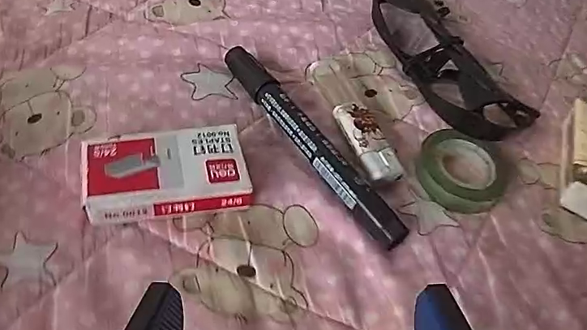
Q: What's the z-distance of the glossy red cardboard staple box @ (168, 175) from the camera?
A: 20.1 cm
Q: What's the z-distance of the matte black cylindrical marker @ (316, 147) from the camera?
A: 23.1 cm
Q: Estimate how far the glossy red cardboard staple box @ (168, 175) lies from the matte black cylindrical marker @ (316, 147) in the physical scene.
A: 7.0 cm
